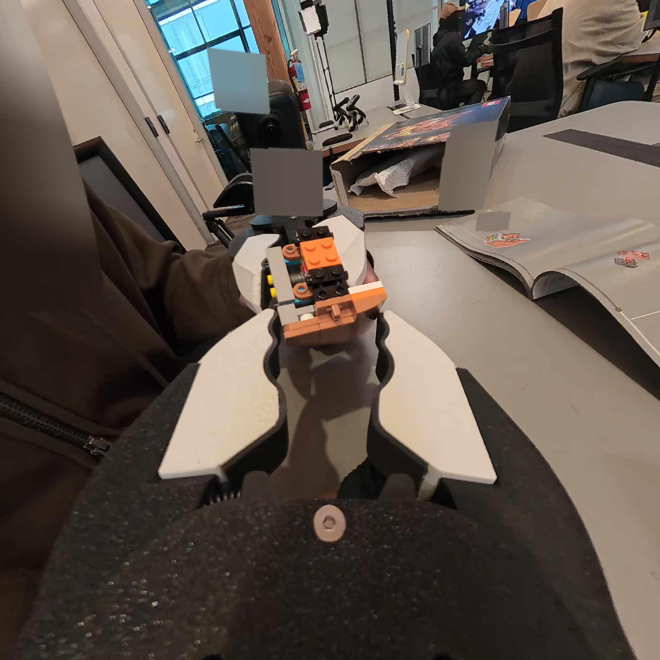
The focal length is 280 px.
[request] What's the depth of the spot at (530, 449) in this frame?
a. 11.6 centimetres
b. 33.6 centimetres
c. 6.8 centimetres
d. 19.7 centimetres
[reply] c
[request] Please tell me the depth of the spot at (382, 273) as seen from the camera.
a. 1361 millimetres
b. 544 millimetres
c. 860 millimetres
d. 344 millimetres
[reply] d
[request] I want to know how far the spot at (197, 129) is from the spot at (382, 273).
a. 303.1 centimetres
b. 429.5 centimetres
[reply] b
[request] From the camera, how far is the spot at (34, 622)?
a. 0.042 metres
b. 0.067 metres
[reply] a
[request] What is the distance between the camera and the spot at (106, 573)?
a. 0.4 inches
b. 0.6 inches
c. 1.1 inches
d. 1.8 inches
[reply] d
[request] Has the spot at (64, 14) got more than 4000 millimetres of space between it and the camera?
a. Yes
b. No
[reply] b
